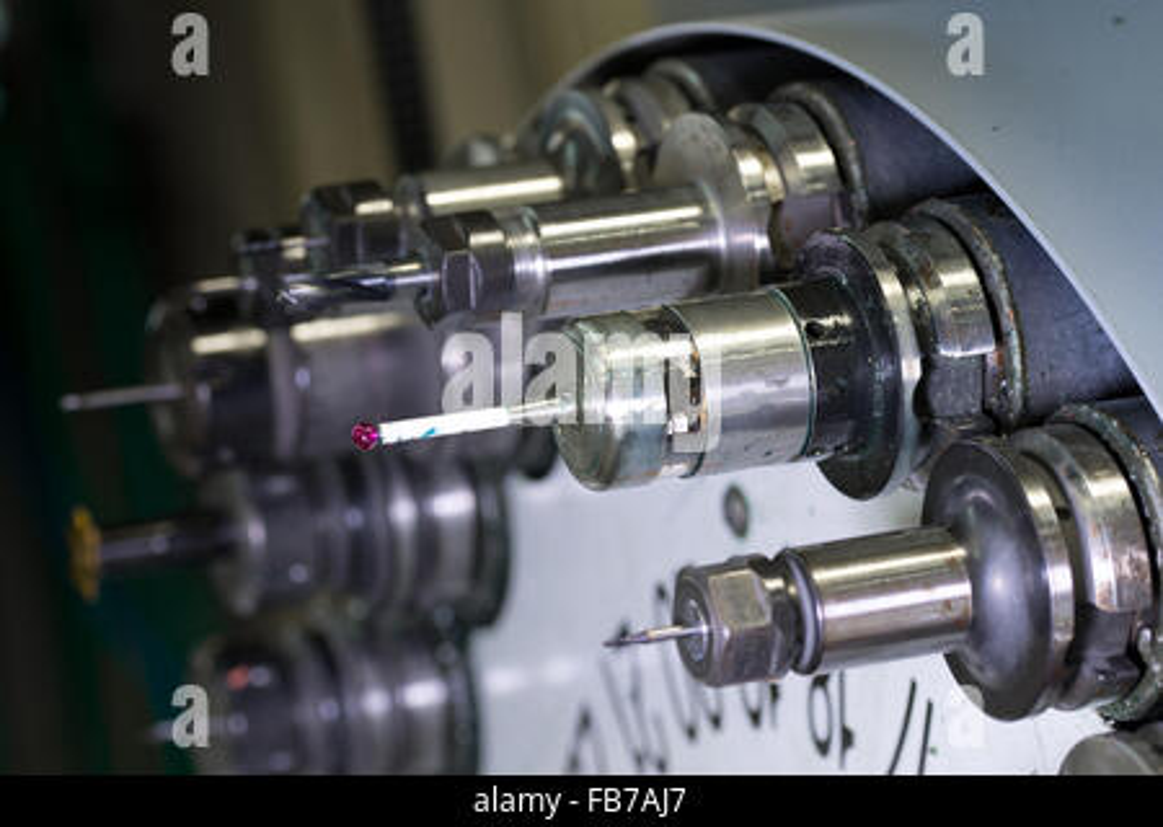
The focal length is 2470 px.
Question: Looking at this photo, what's the depth of the thin drill bit seen at (657, 637)? A rough figure will do.
Answer: About 55 centimeters from the camera.

Question: Can you tell how far the surface at (1156, 135) is from the camera? A rough figure will do.
Answer: I'd estimate 53 centimeters.

Question: How far away from the viewer does the hexagonal nut seen at (732, 621) sit? A rough figure will do.
Answer: Depth: 54 centimeters.

Question: How far into the scene is the surface at (580, 691), counting from the camera? A rough figure will do.
Answer: 80 centimeters, roughly.

Question: What is the Euclidean distance between the hexagonal nut seen at (732, 621) and the thin drill bit seen at (657, 637)? A rough figure will do.
Answer: Somewhere around 2 centimeters.

Question: The surface at (942, 489) closer than 100 centimeters to the lens? Answer yes or no.
Answer: yes

